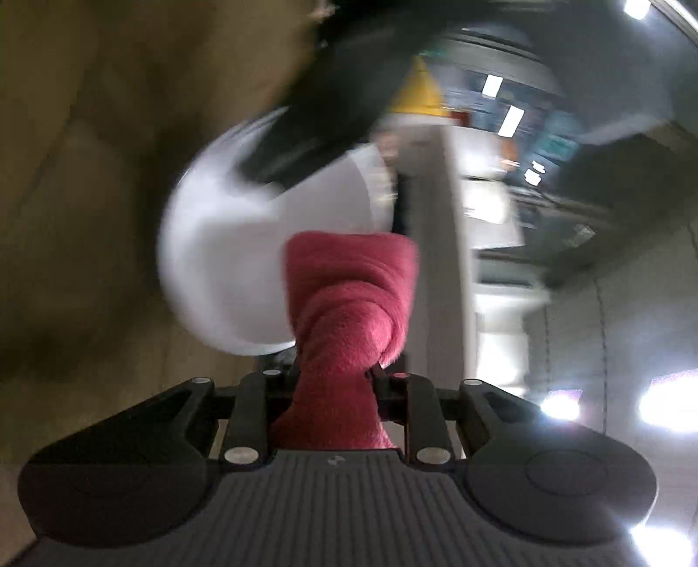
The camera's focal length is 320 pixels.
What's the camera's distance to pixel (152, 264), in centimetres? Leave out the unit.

15.8

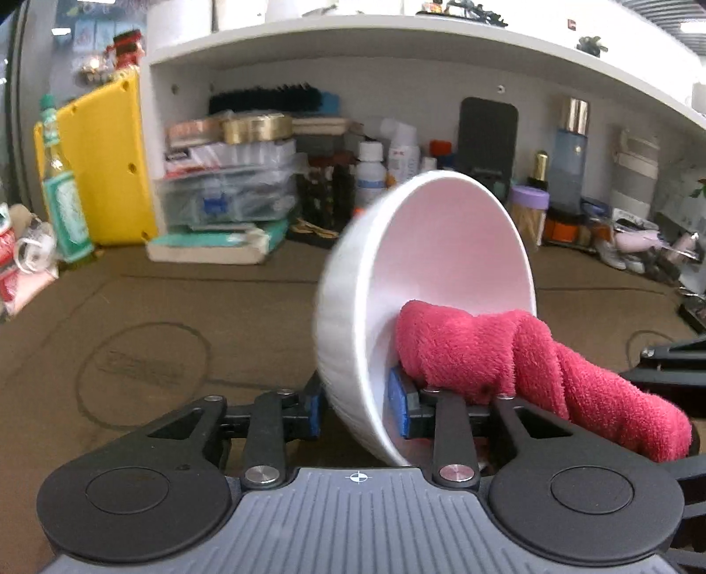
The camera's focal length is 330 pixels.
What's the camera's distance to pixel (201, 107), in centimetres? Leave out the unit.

37.0

